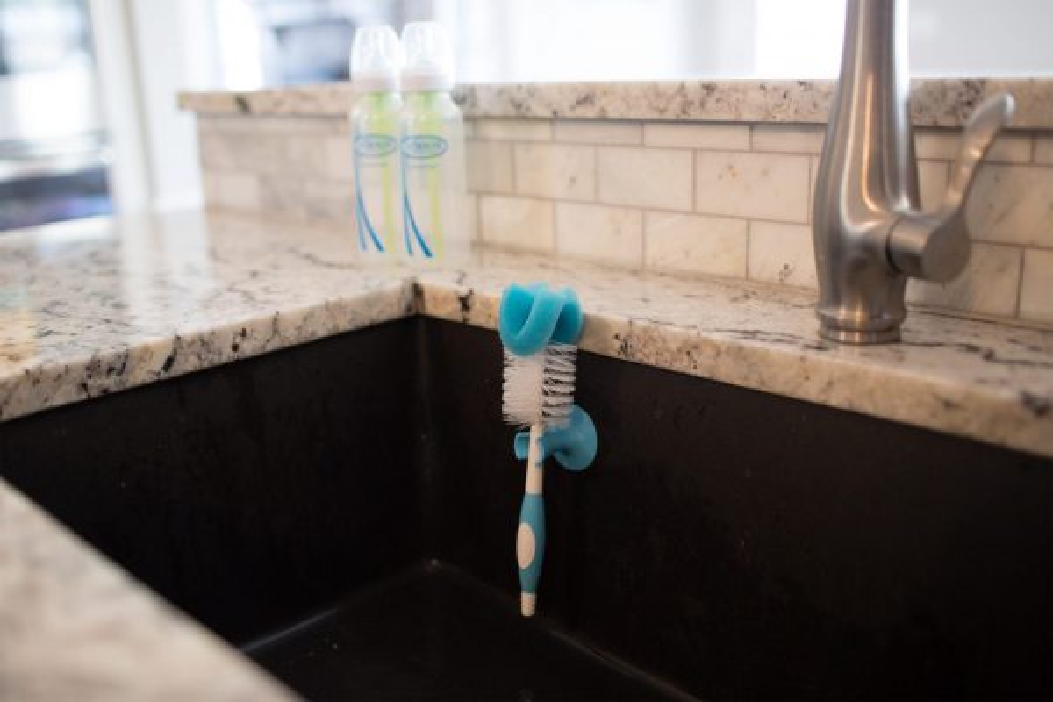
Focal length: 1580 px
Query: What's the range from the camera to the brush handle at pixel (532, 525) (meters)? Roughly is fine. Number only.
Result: 1.2
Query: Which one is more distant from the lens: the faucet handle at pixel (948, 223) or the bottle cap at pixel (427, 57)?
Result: bottle cap
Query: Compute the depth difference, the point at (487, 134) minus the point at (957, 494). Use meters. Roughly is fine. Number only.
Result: 0.5
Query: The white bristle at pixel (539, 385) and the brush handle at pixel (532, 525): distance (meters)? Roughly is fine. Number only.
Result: 0.1
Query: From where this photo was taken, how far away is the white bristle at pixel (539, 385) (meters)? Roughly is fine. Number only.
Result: 1.2
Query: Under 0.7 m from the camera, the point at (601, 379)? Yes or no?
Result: no
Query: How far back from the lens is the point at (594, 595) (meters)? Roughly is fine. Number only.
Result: 1.2
